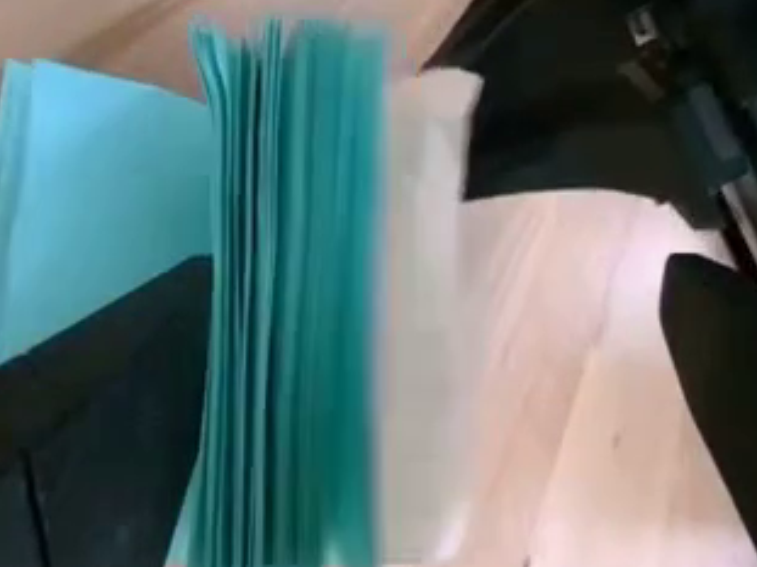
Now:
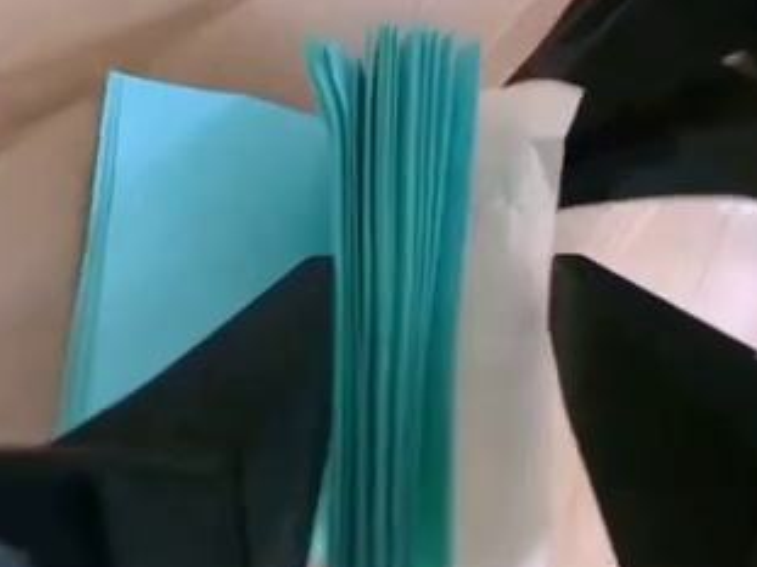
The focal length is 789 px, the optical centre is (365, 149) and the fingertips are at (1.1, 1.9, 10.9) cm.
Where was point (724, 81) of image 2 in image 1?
[595, 85]
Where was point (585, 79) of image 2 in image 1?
[484, 70]
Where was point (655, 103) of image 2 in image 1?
[535, 106]
